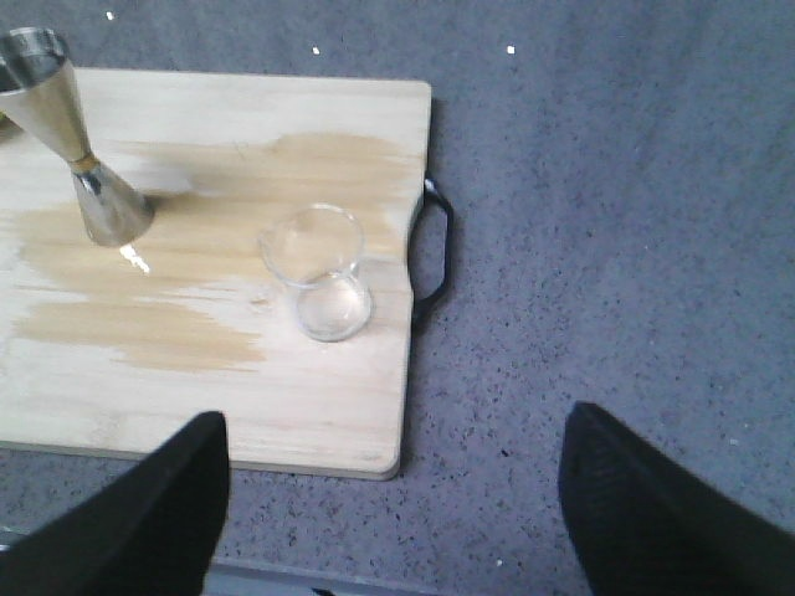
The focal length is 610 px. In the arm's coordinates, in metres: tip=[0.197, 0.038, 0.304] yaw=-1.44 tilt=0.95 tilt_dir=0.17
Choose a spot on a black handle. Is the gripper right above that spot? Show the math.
Black handle: pixel (434, 253)
Where the gripper would land: (437, 589)
Gap right in the picture ≈ 0.011 m
Gap up in the picture ≈ 0.185 m
Picture right, in the arm's axes = (cos(yaw), sin(yaw)) = (cos(-1.44), sin(-1.44)) = (0.130, -0.991)
Picture up, in the arm's axes = (-sin(yaw), cos(yaw)) = (0.991, 0.130)
Move = gap right * picture right + gap up * picture up = 0.011 * (0.130, -0.991) + 0.185 * (0.991, 0.130) = (0.185, 0.013) m
New position = tip + move = (0.197, 0.038) + (0.185, 0.013) = (0.382, 0.051) m
Length of the move = sqrt(0.185^2 + 0.013^2) = 0.185 m
Lined up (within 0.02 m)? 0.185 >= 0.02, so no
